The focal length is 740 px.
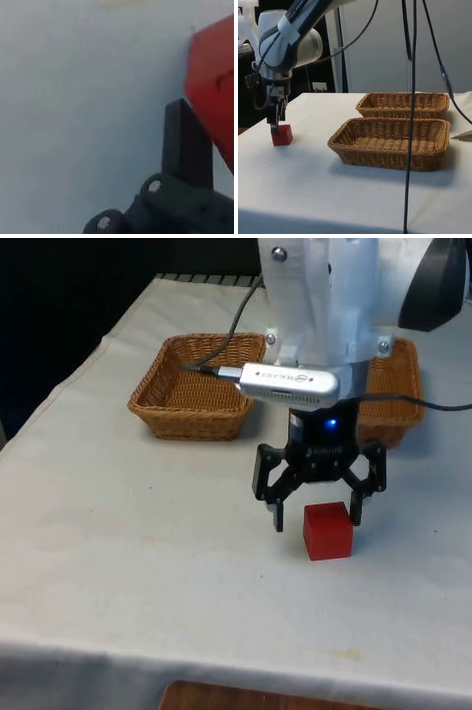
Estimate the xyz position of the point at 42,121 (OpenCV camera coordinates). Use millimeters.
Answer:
(-31, 2, 321)

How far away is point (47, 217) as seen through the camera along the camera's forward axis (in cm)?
34.5

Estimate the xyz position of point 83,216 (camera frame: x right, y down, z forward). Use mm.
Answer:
(-15, 45, 342)

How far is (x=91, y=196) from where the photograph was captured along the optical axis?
13.24 inches

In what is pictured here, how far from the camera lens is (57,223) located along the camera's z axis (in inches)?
13.61

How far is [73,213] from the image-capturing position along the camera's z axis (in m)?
0.342

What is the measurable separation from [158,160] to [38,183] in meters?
0.056

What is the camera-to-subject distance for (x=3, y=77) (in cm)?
31.4

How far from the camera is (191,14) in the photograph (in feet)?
0.951

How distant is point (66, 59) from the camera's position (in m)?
0.306

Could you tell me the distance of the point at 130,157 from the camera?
0.324 metres

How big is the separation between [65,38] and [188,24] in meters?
0.049

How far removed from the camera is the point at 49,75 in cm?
31.1

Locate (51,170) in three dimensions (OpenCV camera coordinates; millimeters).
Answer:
(-28, 23, 332)
